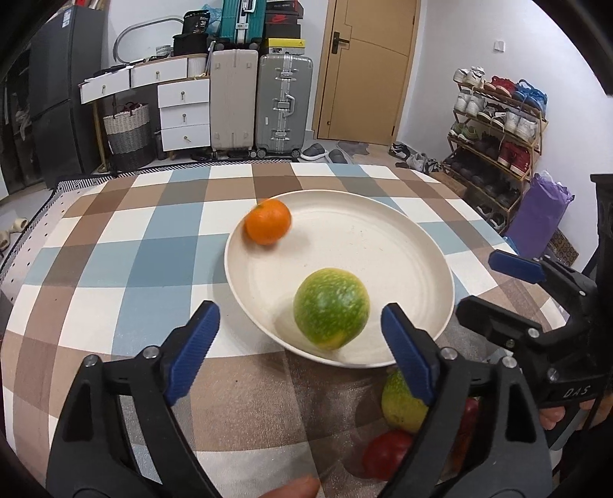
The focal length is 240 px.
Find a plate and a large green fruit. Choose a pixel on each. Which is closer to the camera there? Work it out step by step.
Plate: pixel (356, 234), depth ≈ 24.5 cm
Large green fruit: pixel (330, 301), depth ≈ 12.2 cm
Depths: 12.2 < 24.5
Answer: large green fruit
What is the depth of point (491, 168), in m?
1.148
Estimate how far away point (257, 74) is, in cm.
119.2
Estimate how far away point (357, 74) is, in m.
1.707
